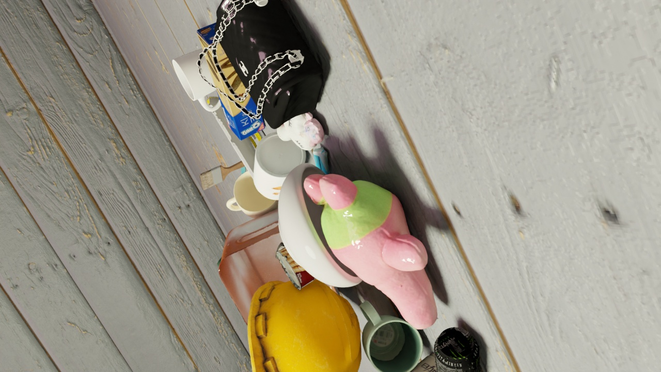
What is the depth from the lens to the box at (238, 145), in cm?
94.5
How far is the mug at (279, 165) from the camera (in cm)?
78.6
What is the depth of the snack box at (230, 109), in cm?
81.7
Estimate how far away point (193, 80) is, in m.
0.848
